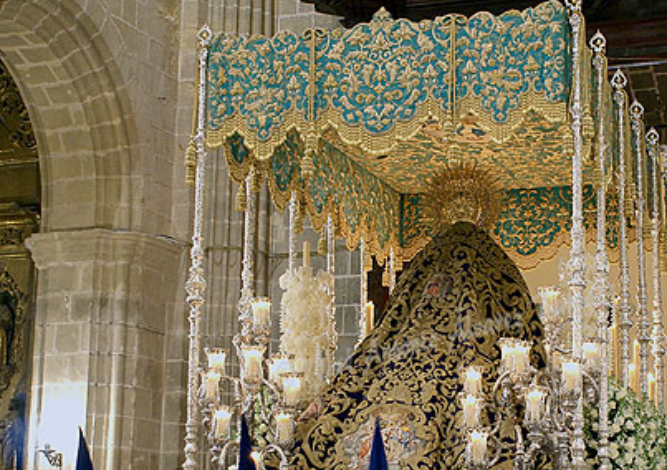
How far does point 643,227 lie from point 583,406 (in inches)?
103

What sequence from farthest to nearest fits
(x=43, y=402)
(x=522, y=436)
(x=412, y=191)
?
(x=43, y=402) > (x=412, y=191) > (x=522, y=436)

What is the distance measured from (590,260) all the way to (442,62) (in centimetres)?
355

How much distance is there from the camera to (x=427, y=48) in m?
8.06

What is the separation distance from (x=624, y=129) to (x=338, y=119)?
2.32 m

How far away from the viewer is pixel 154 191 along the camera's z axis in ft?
44.2

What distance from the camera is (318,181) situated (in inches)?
380

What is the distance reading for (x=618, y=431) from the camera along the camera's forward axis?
8120mm

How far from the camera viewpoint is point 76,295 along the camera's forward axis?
43.8ft

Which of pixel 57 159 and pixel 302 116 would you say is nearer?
pixel 302 116

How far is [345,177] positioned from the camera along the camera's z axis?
392 inches

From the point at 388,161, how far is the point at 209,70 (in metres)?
2.01

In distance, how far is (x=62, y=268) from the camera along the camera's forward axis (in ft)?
44.1

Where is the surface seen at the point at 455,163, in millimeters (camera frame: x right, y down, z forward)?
(865, -510, 9832)

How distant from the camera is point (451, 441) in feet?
26.9

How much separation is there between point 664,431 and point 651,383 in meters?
0.67

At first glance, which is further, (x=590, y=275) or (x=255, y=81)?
(x=590, y=275)

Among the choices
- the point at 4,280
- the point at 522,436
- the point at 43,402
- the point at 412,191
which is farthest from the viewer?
the point at 4,280

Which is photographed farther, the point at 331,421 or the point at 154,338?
the point at 154,338

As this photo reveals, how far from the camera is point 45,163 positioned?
44.1ft

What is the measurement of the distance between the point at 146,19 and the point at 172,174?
4.99 ft

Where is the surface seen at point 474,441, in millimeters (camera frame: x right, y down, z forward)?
(774, 1137, 7627)

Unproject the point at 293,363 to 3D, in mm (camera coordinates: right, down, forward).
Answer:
(-253, 818, 8899)
